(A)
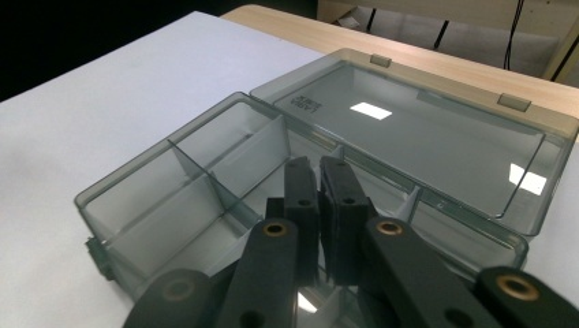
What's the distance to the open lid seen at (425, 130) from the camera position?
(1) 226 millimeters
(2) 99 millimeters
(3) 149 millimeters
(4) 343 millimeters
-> (1) 226 millimeters
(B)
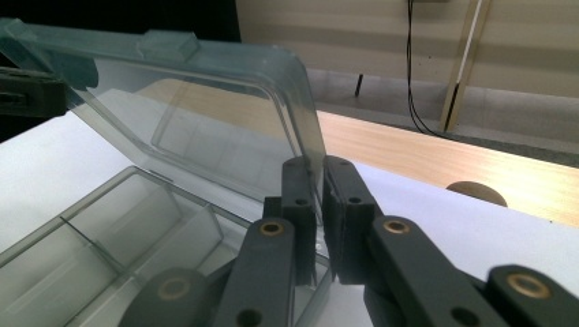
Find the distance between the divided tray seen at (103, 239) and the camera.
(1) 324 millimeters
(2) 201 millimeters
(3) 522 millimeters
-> (2) 201 millimeters
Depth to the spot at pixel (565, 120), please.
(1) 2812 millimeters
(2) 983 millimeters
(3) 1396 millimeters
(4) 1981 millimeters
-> (3) 1396 millimeters
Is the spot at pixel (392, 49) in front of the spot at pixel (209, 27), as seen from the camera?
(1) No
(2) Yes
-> (1) No
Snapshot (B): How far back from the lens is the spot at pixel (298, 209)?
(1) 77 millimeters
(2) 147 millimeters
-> (1) 77 millimeters
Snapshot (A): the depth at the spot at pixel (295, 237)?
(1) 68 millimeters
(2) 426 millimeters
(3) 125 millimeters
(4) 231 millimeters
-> (1) 68 millimeters
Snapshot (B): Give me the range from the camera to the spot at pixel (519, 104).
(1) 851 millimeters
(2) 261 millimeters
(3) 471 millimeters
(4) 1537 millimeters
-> (4) 1537 millimeters
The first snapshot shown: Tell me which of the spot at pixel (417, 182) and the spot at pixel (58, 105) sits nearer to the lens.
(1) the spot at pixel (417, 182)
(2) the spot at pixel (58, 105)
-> (1) the spot at pixel (417, 182)
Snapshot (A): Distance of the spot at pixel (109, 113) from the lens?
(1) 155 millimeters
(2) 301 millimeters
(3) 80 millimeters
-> (2) 301 millimeters
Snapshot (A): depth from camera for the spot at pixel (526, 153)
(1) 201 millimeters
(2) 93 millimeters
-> (1) 201 millimeters
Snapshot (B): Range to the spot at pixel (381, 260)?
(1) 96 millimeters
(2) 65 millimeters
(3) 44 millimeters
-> (2) 65 millimeters
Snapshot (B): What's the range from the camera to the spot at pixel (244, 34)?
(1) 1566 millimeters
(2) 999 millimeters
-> (1) 1566 millimeters
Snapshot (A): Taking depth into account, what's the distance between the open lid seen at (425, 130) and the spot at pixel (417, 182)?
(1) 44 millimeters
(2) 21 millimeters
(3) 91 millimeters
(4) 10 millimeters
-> (3) 91 millimeters
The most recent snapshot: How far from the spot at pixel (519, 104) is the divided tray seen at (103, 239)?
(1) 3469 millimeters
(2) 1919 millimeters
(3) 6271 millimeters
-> (2) 1919 millimeters
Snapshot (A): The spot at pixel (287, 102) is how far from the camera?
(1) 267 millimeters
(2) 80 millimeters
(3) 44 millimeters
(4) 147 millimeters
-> (1) 267 millimeters
